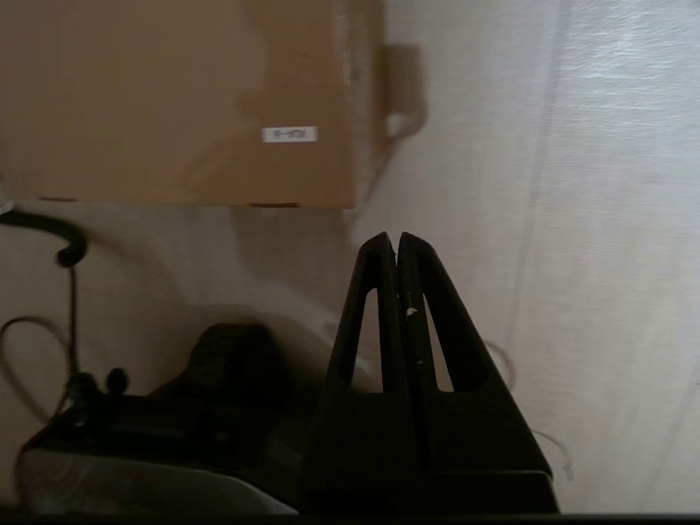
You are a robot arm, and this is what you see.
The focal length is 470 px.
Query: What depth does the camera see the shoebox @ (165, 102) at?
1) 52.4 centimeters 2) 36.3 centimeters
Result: 2) 36.3 centimeters
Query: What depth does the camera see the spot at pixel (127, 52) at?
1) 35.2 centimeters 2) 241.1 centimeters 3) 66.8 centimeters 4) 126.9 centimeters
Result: 1) 35.2 centimeters
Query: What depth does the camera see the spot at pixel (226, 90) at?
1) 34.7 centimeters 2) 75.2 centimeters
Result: 1) 34.7 centimeters
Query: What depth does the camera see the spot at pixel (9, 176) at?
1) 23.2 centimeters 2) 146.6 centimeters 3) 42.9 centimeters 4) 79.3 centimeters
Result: 3) 42.9 centimeters
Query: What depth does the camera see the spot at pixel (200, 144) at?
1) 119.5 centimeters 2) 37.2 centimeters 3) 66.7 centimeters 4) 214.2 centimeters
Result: 2) 37.2 centimeters
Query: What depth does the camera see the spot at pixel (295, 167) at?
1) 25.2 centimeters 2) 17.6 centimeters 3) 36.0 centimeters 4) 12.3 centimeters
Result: 3) 36.0 centimeters
